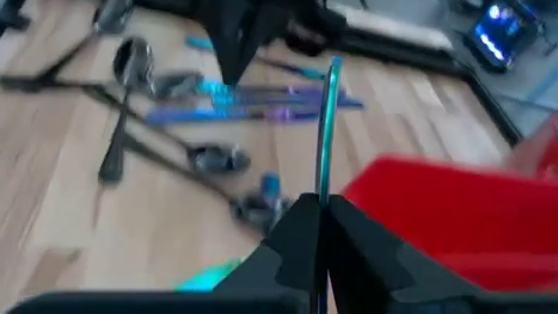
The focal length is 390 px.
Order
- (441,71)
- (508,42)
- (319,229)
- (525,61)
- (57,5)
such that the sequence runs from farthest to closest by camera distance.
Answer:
(525,61) > (508,42) > (441,71) > (57,5) > (319,229)

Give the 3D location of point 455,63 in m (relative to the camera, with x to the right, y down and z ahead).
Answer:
(0.337, -0.178, 0.727)

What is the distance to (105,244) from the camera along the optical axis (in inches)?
12.44

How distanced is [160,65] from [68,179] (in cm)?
19.8

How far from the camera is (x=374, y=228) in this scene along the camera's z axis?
0.270 ft

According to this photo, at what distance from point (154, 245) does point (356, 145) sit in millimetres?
281

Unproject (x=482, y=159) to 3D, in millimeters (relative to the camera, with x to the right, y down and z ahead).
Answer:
(302, 3, 570)

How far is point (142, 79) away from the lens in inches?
17.13

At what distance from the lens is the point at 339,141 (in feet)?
1.624

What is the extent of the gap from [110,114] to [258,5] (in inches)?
7.67

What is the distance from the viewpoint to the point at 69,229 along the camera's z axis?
1.034 feet

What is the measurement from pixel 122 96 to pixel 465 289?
428mm

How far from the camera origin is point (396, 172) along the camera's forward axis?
0.357 meters

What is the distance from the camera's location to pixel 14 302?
270mm

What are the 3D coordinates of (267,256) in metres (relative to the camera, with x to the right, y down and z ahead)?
(-0.002, 0.018, 0.070)

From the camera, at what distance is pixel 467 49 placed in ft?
11.324

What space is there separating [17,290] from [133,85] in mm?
236

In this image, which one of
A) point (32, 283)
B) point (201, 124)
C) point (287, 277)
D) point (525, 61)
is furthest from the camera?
point (525, 61)

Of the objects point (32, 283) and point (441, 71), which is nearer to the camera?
point (32, 283)

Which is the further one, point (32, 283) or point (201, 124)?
point (201, 124)

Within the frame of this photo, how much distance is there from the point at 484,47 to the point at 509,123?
3.220 m

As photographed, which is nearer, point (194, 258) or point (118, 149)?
point (194, 258)

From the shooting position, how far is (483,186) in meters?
0.386
